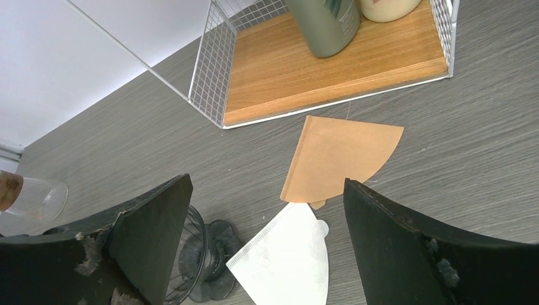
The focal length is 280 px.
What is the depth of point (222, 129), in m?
0.426
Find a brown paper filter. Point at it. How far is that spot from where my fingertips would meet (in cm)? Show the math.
Where the fingertips would meet: at (265, 184), depth: about 14.9 cm
Brown paper filter: at (345, 149), depth: about 31.5 cm
Forward = object depth - fingertip depth = 31.5 - 14.9 = 16.6 cm
Right of the fingertips: about 8.8 cm
Down from the fingertips: about -2.2 cm
Straight-line distance = sqrt(forward^2 + right^2 + down^2) = sqrt(16.6^2 + 8.8^2 + (-2.2)^2) = 18.9 cm
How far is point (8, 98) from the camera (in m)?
0.650
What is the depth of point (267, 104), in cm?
38.5
